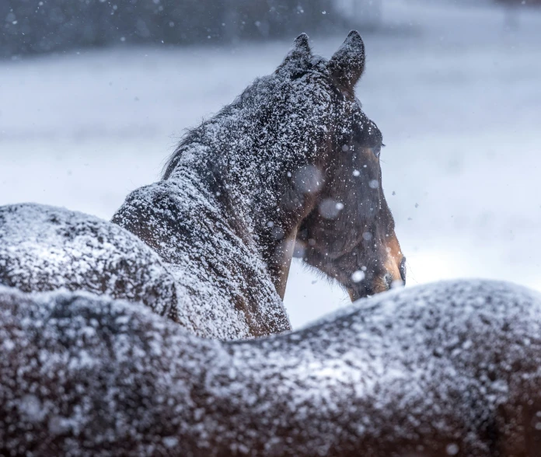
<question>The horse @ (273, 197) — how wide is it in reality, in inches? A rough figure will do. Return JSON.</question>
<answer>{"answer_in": 25}</answer>
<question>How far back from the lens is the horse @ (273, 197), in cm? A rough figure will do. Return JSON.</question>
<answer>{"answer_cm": 199}</answer>
